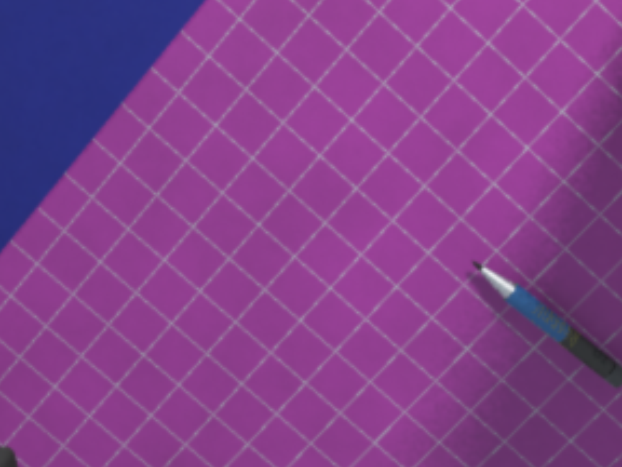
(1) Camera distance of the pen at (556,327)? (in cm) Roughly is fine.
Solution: 38 centimetres
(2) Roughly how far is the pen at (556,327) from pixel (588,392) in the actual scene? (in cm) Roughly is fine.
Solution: 4 centimetres
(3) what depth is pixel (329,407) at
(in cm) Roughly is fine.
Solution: 43 centimetres
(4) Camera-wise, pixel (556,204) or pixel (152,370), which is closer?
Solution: pixel (556,204)
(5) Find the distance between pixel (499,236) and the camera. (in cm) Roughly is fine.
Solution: 38 centimetres
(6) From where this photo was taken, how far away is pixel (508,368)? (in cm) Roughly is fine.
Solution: 40 centimetres
